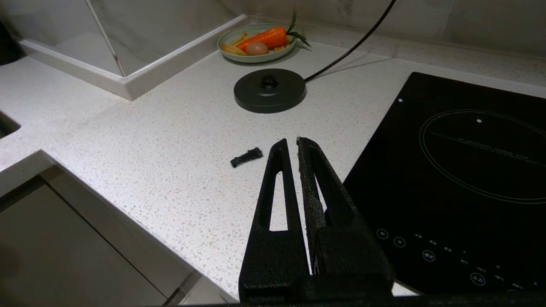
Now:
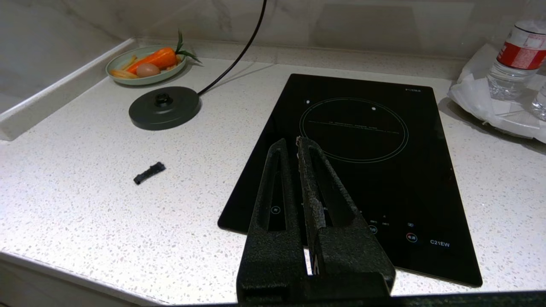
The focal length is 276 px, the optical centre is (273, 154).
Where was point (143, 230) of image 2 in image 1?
[235, 218]
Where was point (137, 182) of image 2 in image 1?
[234, 165]
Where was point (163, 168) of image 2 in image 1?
[260, 155]
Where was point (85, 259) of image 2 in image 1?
[178, 233]
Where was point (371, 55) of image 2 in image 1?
[529, 60]
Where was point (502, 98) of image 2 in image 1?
out of view
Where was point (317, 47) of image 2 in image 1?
[452, 44]
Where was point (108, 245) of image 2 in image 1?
[199, 225]
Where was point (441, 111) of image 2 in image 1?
out of view
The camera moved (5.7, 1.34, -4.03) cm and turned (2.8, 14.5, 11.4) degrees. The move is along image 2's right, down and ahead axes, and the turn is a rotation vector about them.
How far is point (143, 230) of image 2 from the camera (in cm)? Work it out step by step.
Match in image 1: (235, 218)
Lens distortion: small
Corrected for the turn = (235, 218) rotated by (-2.8, -14.5, -11.4) degrees = (175, 251)
Disparity in x = 175 - 143 = 32 px
Pixels from centre = 175 - 273 = -98 px
Depth = (focal length * move right - pixels from centre * move ahead) / disparity = (276 * 5.7 - (-98) * (-4.03)) / 32 = (1573.2 - 394.94) / 32 = 1178.26 / 32 = 36.8 cm
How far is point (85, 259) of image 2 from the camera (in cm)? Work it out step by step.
Match in image 1: (178, 233)
Lens distortion: small
Corrected for the turn = (178, 233) rotated by (-2.8, -14.5, -11.4) degrees = (111, 286)
Disparity in y = 286 - 259 = 27 px
Pixels from centre = 286 - 154 = 132 px
Depth = (focal length * move down - pixels from centre * move ahead) / disparity = (276 * 1.34 - 132 * (-4.03)) / 27 = (369.84 - (-531.96)) / 27 = 901.8 / 27 = 33.4 cm
